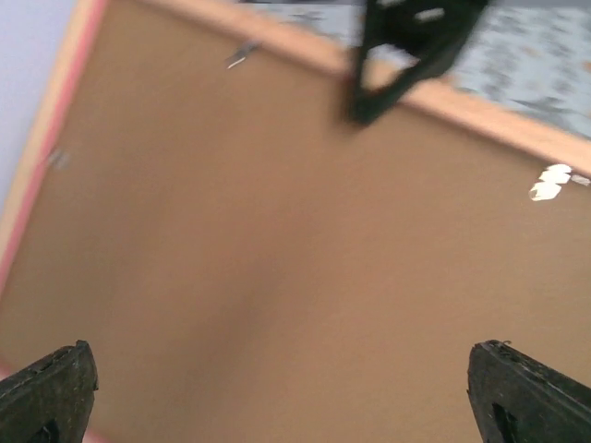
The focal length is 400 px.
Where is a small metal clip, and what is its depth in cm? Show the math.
Position in the image: (251, 45)
Edge pixels: (227, 67), (255, 41)
Size in pixels = √((255 − 227)² + (67 − 41)²) = 38 px
Actual size ≈ 2.5 cm
Distance = focal length × actual size ÷ size in pixels = 400 × 2.5 ÷ 38 = 26.3 cm
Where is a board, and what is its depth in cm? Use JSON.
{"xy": [282, 256], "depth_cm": 26.7}
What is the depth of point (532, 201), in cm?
22.3
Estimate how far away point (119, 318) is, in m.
0.306
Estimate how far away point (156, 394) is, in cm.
30.1
